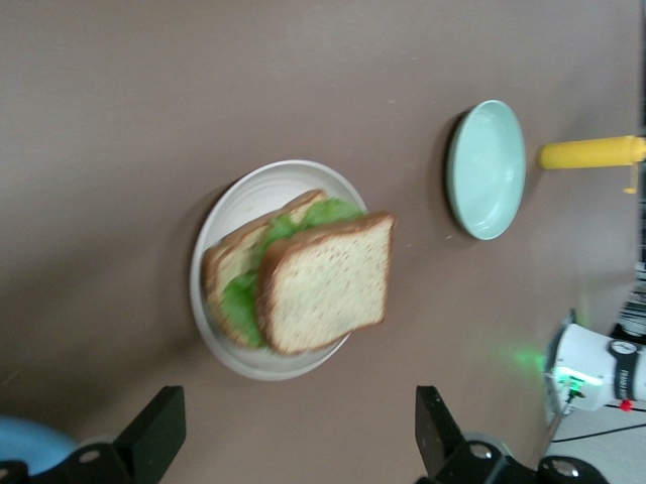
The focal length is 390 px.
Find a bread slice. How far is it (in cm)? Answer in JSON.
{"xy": [324, 276], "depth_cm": 32.7}
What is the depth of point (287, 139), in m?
0.372
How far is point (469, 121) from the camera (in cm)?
52.1
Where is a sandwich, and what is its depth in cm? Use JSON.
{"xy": [295, 279], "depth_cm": 30.7}
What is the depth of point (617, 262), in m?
1.182
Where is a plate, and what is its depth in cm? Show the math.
Location: (486, 168)
Opposite edges: (486, 101), (486, 239)
Size in the image = 239 - 101 = 138 px
Real size ≈ 20.0 cm
Distance from the camera = focal length · real size / size in the image = 390 · 20.0 / 138 = 56.5 cm
